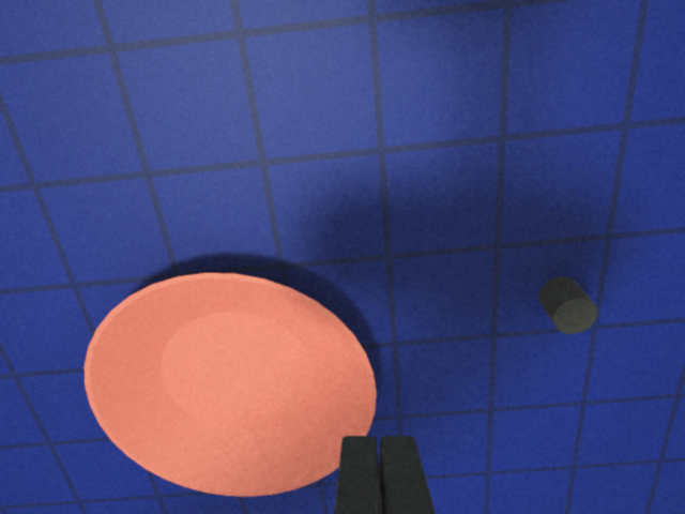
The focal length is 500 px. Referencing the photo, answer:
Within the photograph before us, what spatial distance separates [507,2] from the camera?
21.2 centimetres

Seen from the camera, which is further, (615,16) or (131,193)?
(131,193)

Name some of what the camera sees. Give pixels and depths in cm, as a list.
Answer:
- cap (567, 305): 25.4 cm
- plate (229, 383): 30.1 cm

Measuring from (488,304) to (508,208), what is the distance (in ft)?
0.19

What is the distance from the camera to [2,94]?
0.752ft

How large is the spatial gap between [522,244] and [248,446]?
0.21 metres

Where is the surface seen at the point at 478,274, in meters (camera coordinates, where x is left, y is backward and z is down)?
(-0.074, -0.272, 0.010)

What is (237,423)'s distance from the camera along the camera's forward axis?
12.44 inches

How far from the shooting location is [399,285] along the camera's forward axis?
0.28 m

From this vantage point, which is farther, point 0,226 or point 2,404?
point 2,404

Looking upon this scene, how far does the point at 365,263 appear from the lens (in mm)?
269

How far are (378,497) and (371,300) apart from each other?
0.17m

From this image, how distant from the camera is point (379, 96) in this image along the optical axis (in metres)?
0.23

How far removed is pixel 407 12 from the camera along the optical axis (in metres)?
0.21

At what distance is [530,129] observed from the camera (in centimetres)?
23.6

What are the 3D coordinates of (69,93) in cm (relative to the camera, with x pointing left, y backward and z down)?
(12.5, -22.9, -7.4)

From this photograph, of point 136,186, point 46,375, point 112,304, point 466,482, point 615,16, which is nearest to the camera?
point 615,16

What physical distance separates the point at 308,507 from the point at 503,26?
325 mm
